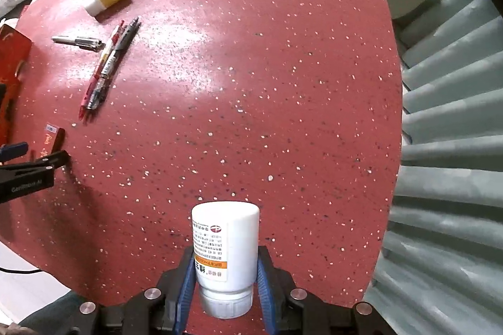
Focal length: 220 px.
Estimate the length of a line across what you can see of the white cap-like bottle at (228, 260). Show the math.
True size ≈ 2.9 cm
Edge pixels: (194, 260), (257, 260)
Apparent size = 257 - 194 = 63 px
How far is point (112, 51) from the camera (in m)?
0.20
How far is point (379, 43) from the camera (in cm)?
18.9
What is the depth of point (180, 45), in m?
0.20
